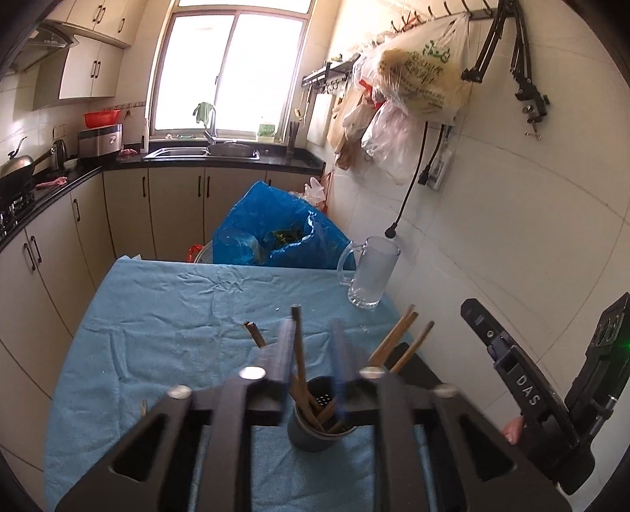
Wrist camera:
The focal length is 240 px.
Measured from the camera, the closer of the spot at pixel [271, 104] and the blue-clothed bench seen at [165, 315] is the blue-clothed bench seen at [165, 315].
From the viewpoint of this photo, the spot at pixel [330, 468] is 24 cm away.
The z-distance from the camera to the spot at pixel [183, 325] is 39 cm.
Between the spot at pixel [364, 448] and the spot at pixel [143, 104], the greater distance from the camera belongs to the spot at pixel [143, 104].
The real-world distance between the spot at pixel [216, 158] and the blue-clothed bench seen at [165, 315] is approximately 116 cm.
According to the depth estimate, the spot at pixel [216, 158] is 126 cm from the camera.
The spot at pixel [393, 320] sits 53 cm from the camera.
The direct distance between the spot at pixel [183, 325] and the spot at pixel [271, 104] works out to 185 cm.
